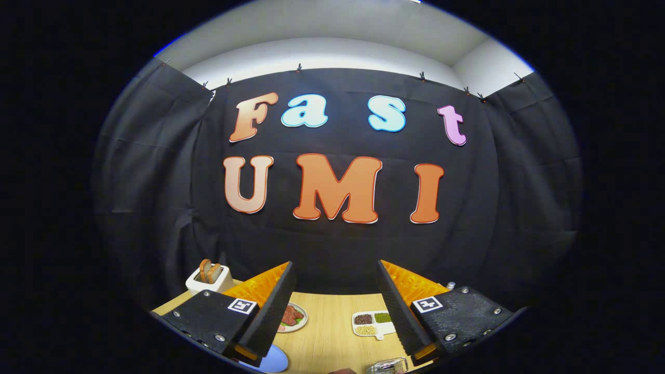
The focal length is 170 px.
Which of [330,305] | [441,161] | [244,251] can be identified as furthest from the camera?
[244,251]

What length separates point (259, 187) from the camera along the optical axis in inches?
28.45

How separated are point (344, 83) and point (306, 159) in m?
0.50

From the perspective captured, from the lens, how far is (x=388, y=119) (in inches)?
26.97

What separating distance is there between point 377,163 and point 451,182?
0.38m

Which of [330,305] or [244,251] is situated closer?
[330,305]

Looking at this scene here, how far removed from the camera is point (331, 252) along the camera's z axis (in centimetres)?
70.9

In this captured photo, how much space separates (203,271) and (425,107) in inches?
47.79

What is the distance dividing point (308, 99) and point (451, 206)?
91.0 centimetres

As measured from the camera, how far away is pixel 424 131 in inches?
26.59

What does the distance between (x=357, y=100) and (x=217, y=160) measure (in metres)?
0.80

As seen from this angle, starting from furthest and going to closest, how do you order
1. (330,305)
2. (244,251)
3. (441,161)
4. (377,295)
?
(244,251)
(441,161)
(377,295)
(330,305)

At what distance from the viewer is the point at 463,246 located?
2.233 ft

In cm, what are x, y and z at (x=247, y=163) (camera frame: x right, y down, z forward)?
(-43.1, -16.5, 72.7)

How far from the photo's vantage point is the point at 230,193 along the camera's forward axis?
73.6 cm

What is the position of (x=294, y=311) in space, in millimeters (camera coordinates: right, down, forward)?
(-147, 472, 444)

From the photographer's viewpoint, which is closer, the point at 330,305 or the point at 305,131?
the point at 330,305

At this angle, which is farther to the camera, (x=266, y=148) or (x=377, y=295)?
(x=266, y=148)

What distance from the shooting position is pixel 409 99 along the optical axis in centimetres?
67.4

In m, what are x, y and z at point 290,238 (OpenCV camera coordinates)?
(-0.207, 0.228, 0.721)

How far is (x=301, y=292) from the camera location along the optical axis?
0.72 m

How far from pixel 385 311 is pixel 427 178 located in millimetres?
656

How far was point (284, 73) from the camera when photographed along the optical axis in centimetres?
71.5
